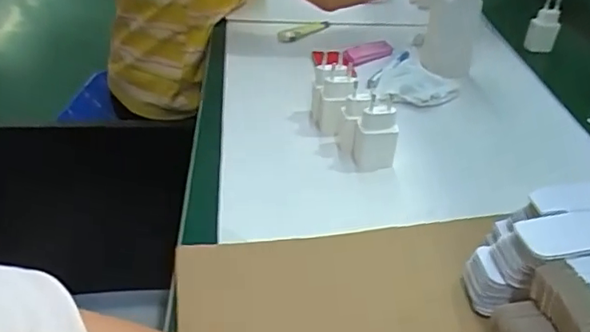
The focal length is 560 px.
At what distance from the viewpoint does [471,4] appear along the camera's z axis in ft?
2.340

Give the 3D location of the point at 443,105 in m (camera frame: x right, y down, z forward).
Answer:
(0.180, -0.074, 0.674)

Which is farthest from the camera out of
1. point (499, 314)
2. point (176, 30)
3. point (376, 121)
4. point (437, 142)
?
point (176, 30)

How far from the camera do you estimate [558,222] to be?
1.301 feet

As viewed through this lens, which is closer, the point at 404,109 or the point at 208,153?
the point at 404,109

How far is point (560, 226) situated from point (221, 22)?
59.1 centimetres

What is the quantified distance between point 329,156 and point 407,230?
13.0 centimetres

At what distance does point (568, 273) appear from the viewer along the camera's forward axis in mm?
363

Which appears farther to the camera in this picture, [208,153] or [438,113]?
[208,153]

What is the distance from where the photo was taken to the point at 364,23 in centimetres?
87.4

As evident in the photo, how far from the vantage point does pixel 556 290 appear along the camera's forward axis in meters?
0.363

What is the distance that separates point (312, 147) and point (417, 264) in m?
0.187

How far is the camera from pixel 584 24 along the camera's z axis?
136.0 cm

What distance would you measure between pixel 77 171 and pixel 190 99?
7.71 inches

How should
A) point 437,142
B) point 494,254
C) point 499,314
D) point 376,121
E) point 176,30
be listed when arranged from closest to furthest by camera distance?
point 499,314 → point 494,254 → point 376,121 → point 437,142 → point 176,30

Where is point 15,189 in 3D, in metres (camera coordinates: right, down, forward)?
(-0.376, 0.031, 0.791)

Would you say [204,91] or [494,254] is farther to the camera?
[204,91]

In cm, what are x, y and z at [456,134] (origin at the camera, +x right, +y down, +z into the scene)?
(19.0, -3.8, 64.9)

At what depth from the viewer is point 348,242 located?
48.2 cm

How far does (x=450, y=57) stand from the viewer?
2.654 feet

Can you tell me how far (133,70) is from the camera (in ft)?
2.880

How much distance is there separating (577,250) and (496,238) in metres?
0.064

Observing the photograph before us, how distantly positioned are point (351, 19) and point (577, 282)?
591 mm
